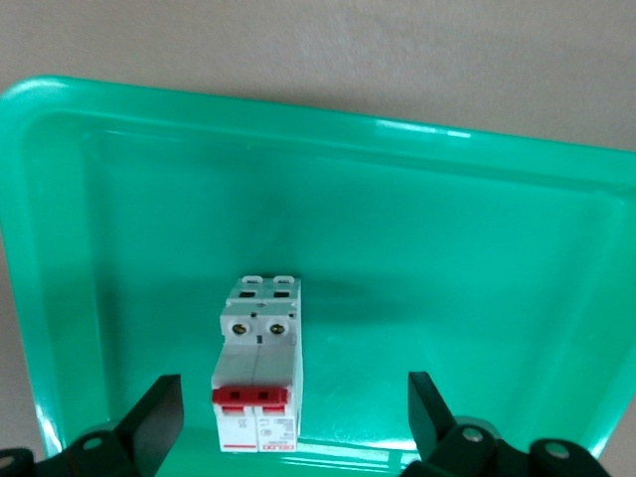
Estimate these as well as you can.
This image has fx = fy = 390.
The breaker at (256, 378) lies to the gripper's left.
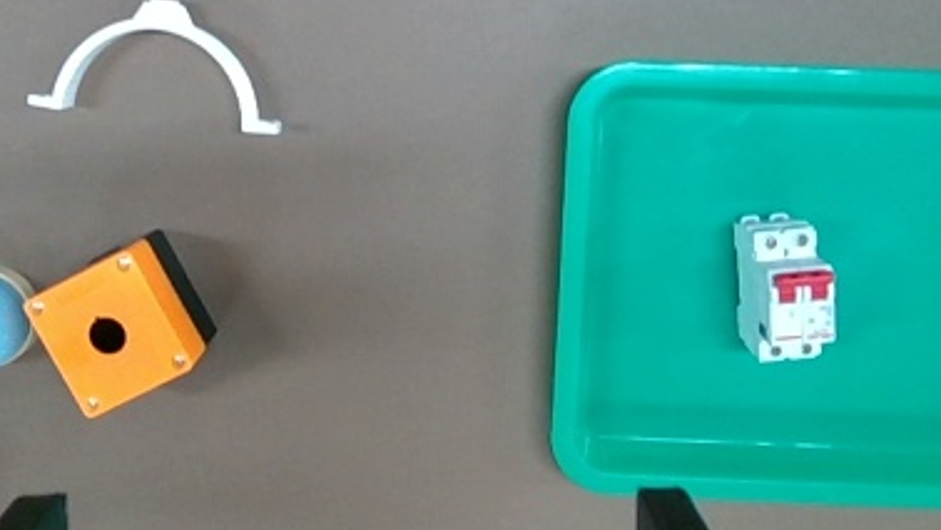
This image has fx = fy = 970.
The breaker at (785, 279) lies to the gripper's right.
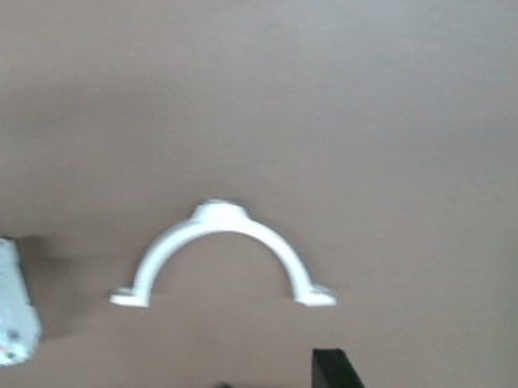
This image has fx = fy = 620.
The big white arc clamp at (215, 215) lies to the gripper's right.
